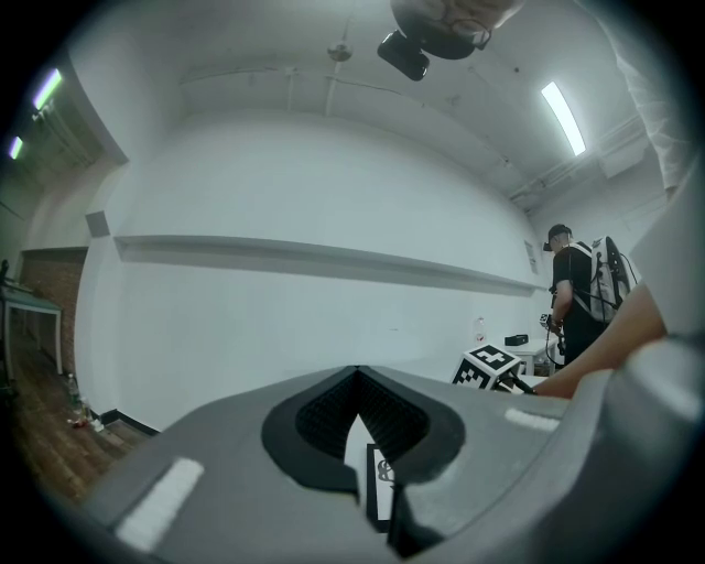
Report the point-to-point distance between the surface at 281,348 and the surface at 447,145.
A) 264.8 cm
B) 136.9 cm
C) 70.8 cm
A) 264.8 cm
From the surface at 206,347, how far is the surface at 266,268?
A) 40.2 cm
B) 87.8 cm
C) 27.2 cm
D) 59.4 cm
D) 59.4 cm
What distance is there between the surface at 297,251 and the surface at 411,253?
A) 142.3 cm
B) 75.0 cm
B) 75.0 cm
